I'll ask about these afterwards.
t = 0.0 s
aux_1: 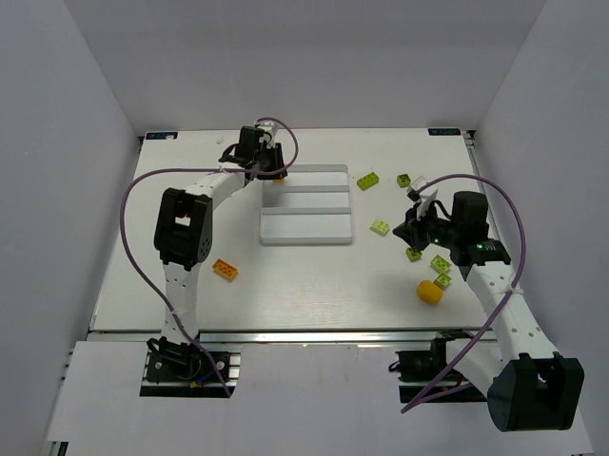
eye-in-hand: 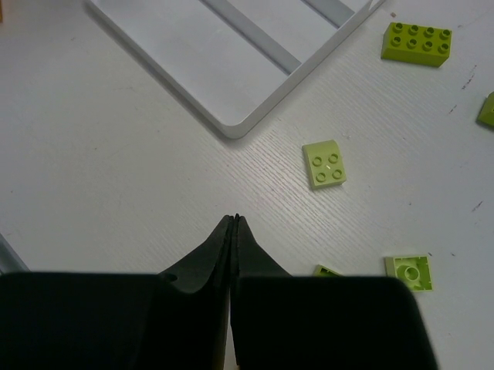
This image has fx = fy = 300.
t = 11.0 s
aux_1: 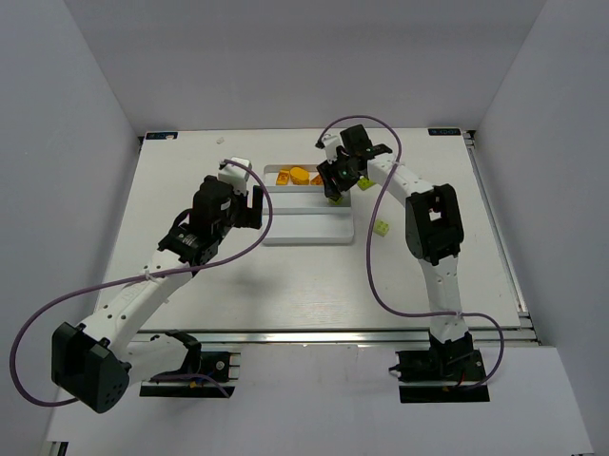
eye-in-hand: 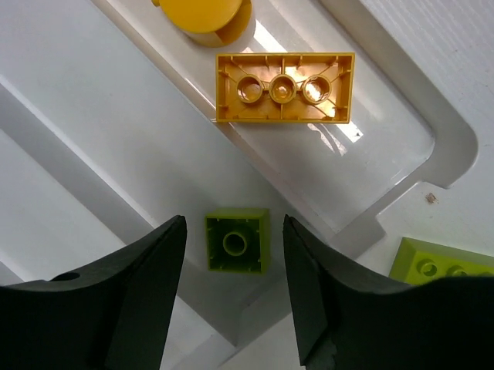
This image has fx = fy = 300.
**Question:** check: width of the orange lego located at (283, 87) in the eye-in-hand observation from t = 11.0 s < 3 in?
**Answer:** yes

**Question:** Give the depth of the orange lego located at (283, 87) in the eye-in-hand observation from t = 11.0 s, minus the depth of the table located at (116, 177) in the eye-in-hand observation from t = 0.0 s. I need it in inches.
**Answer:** -7 in

